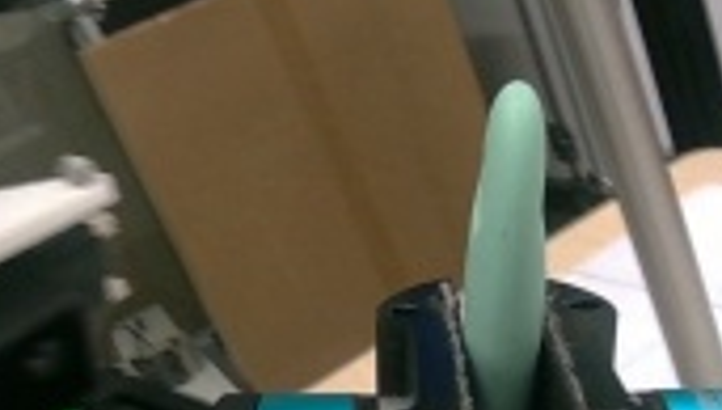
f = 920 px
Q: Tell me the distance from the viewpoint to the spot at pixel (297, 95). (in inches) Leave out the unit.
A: 66.0
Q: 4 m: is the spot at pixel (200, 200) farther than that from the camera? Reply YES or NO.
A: NO
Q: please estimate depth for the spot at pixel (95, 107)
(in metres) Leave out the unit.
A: 1.897
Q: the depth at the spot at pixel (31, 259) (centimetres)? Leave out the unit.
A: 18.9
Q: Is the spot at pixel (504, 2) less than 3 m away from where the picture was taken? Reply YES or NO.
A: YES
